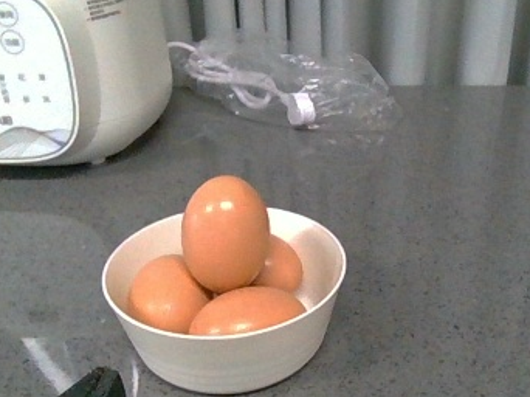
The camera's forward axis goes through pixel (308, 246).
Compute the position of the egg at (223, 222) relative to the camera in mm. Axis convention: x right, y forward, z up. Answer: (-39, 279, 11)
